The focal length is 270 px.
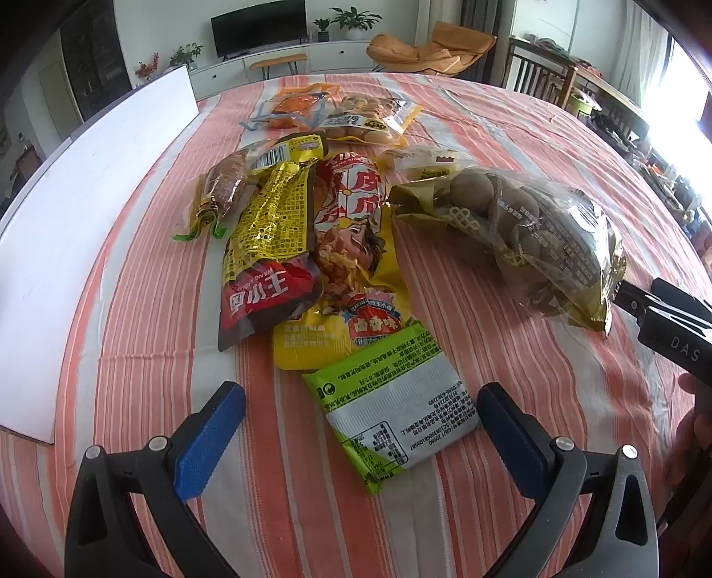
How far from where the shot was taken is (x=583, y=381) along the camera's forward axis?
0.343 ft

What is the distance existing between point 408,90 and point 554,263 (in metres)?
0.356

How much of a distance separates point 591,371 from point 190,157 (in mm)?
372

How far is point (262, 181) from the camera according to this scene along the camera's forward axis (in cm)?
15.6

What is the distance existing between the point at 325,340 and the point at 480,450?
78 mm

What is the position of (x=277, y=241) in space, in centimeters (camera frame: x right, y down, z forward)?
(-3.8, -3.1, 12.1)

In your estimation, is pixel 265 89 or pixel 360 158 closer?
pixel 360 158

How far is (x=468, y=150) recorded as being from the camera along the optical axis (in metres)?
0.200

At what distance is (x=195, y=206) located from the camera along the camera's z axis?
146 mm

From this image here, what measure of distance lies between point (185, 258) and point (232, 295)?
64mm

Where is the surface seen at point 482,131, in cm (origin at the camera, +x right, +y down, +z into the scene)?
(12.9, -18.6, 22.6)

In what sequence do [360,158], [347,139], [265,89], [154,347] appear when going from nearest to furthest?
1. [154,347]
2. [360,158]
3. [347,139]
4. [265,89]

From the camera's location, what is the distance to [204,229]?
156 mm

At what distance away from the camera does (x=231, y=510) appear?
81mm

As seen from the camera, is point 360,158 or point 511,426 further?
point 360,158

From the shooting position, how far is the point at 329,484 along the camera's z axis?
0.089 metres

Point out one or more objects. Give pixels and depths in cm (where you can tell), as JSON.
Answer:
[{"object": "white board", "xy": [80, 205]}, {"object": "brown sausage packet", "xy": [220, 191], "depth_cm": 14.3}]

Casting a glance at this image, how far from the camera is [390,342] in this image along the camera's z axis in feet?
0.333
